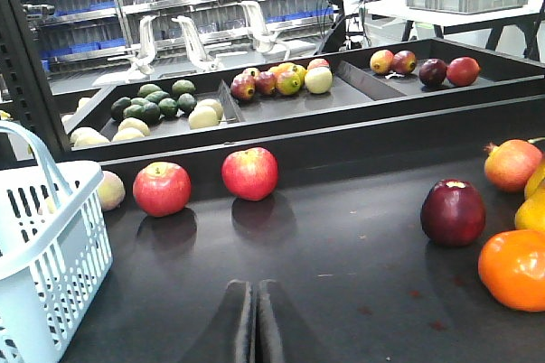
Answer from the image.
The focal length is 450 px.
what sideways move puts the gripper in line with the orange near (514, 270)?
right by 26.4 centimeters

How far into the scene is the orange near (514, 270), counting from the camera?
44.8 centimeters

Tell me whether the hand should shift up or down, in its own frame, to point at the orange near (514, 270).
down

